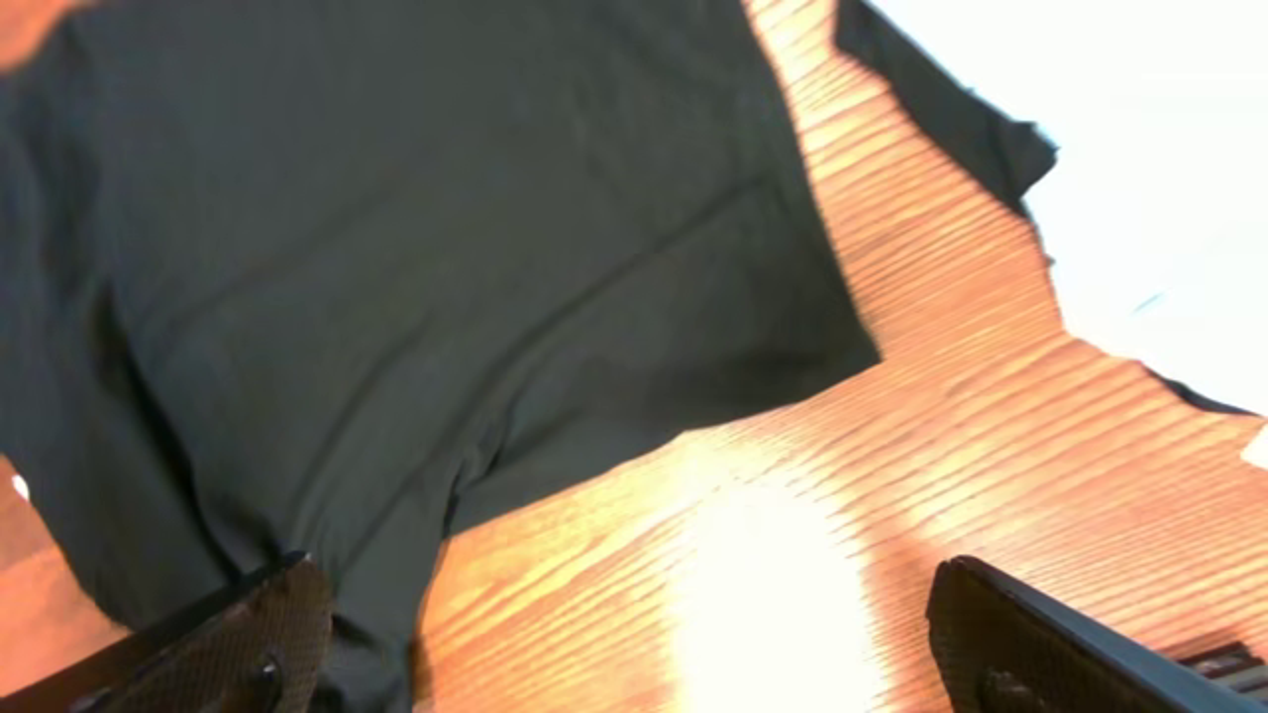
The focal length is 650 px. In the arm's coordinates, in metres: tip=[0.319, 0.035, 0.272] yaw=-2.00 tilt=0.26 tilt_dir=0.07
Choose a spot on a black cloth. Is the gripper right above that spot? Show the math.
Black cloth: pixel (417, 250)
Going straight down, the gripper lands at: (692, 318)
Error right in the image ≈ -0.167 m
Error up in the image ≈ 0.037 m
Image right, in the arm's axes = (cos(yaw), sin(yaw)) = (cos(-2.00), sin(-2.00)) = (-0.416, -0.909)
Image up, in the arm's axes = (-sin(yaw), cos(yaw)) = (0.909, -0.416)
Move = error right * image right + error up * image up = -0.167 * (-0.416, -0.909) + 0.037 * (0.909, -0.416) = (0.103, 0.136) m
Goal = tip + move = (0.319, 0.035) + (0.103, 0.136) = (0.422, 0.171) m
Distance to move = sqrt(0.103^2 + 0.136^2) = 0.171 m
Lined up (within 0.02 m)? 0.171 >= 0.02, so no
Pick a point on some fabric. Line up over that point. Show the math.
Fabric: pixel (1138, 80)
Going straight down, the gripper lands at: (692, 318)
Error right in the image ≈ 0.203 m
Error up in the image ≈ 0.121 m
Image right, in the arm's axes = (cos(yaw), sin(yaw)) = (cos(-2.00), sin(-2.00)) = (-0.416, -0.909)
Image up, in the arm's axes = (-sin(yaw), cos(yaw)) = (0.909, -0.416)
Move = error right * image right + error up * image up = 0.203 * (-0.416, -0.909) + 0.121 * (0.909, -0.416) = (0.026, -0.235) m
Goal = tip + move = (0.319, 0.035) + (0.026, -0.235) = (0.345, -0.200) m
Distance to move = sqrt(0.026^2 + (-0.235)^2) = 0.236 m
Lined up before the move (within 0.02 m)? 0.236 >= 0.02, so no
